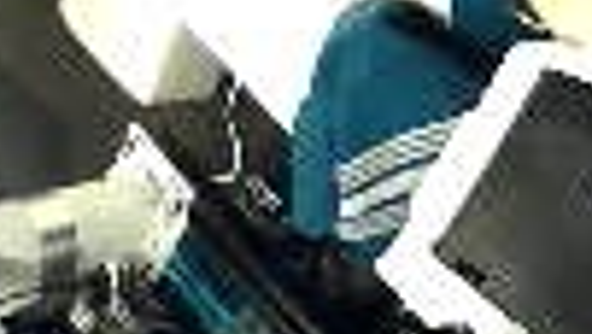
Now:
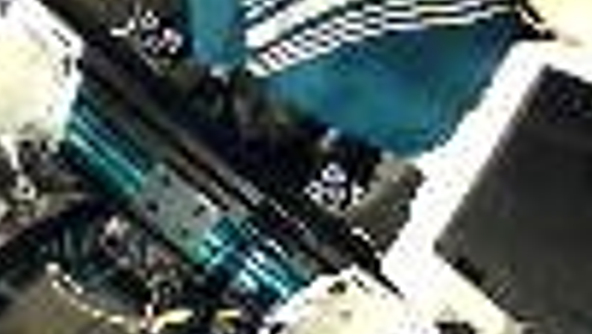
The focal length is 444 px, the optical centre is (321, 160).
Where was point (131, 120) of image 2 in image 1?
[227, 265]
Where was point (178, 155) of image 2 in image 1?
[265, 302]
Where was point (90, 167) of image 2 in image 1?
[182, 302]
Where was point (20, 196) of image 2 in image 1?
[112, 314]
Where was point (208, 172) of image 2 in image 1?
[290, 322]
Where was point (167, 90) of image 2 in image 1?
[262, 240]
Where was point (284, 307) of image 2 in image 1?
out of view
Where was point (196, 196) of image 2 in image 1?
out of view
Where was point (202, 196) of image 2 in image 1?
out of view
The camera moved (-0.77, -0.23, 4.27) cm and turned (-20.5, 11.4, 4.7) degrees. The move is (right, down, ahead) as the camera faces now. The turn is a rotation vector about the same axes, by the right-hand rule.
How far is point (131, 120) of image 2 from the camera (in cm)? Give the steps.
In image 1: (227, 265)
Lens distortion: too large to triangulate
Depth ≈ 42.5 cm
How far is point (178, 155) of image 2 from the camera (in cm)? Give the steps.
In image 1: (265, 302)
Lens distortion: small
With the camera's turn undone = (265, 302) rotated by (20.5, -11.4, -4.7) degrees = (182, 148)
Shift in y = 148 - 155 = -7 px, too small to triangulate
Depth ≈ 42.7 cm
